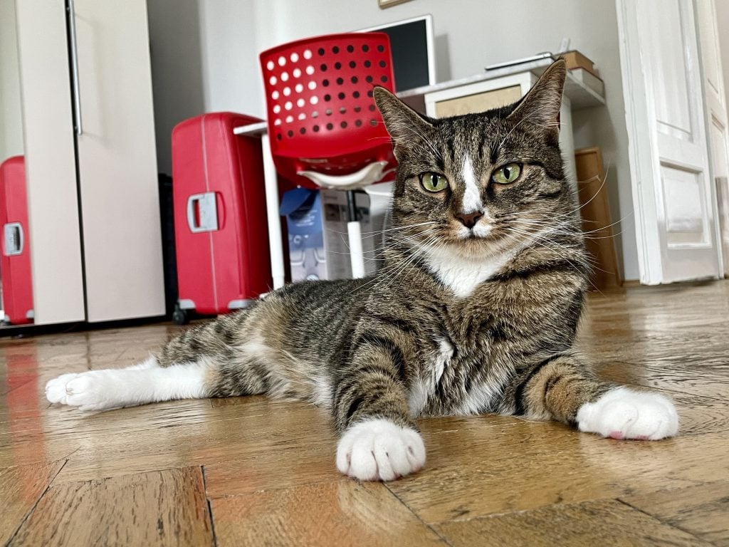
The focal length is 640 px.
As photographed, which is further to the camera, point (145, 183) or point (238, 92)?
point (238, 92)

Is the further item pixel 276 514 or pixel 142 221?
pixel 142 221

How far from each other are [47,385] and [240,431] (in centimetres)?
62

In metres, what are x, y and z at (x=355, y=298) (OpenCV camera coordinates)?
(-0.02, 0.06, 1.40)

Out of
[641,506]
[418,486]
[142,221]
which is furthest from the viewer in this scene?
[142,221]

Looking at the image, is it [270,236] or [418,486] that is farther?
[270,236]

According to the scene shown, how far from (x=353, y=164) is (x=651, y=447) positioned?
7.63 ft

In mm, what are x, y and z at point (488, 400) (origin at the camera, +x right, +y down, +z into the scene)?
(206, 210, 1065)

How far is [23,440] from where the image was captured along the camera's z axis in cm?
104

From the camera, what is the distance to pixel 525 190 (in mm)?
1140

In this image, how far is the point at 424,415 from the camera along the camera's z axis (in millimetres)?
1076

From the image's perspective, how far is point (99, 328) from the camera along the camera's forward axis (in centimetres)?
420

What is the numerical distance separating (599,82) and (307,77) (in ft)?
7.03

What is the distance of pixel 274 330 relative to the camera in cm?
155

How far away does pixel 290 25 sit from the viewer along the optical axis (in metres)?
5.09

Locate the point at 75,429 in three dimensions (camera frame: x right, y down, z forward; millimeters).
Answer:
(-497, 269, 1106)

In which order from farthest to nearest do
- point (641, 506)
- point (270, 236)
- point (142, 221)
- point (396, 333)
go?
point (142, 221)
point (270, 236)
point (396, 333)
point (641, 506)

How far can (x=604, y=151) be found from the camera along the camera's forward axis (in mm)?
4270

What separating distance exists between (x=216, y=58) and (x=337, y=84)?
2768 millimetres

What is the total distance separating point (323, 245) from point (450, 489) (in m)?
3.03

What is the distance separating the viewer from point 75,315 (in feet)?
13.0

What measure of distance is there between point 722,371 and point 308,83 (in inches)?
85.2

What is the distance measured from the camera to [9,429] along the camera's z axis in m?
1.14
